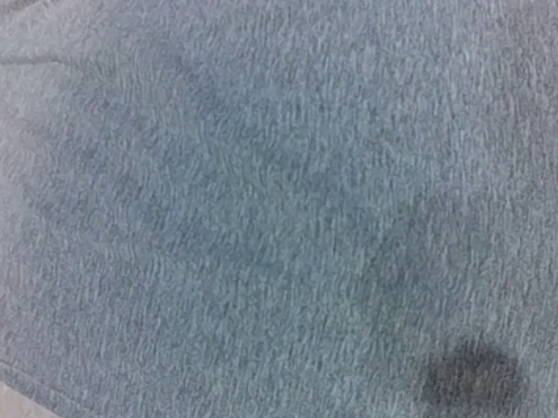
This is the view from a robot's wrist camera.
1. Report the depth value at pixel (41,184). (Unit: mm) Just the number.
250
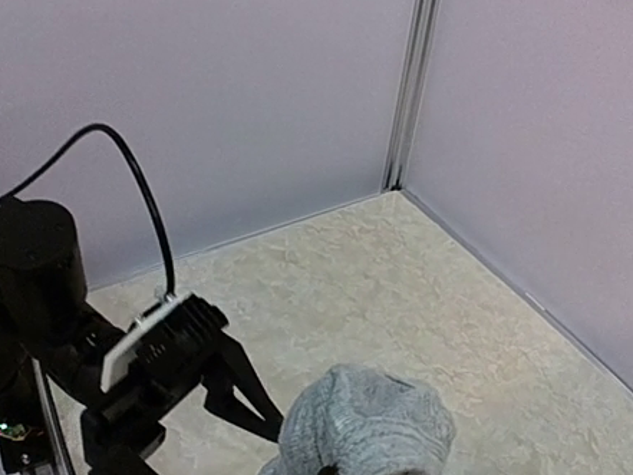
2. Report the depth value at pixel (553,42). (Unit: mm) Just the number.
596
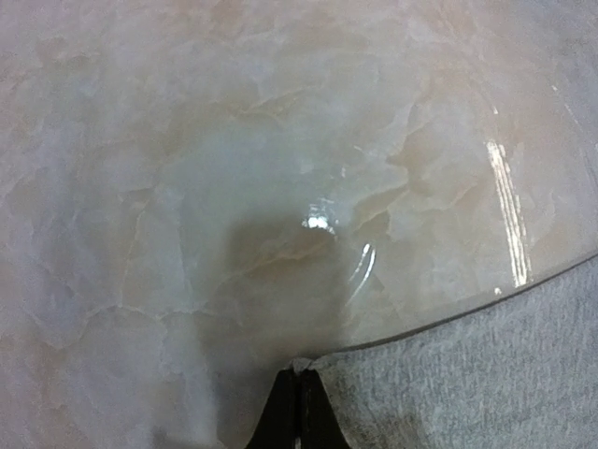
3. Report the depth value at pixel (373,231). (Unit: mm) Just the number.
101
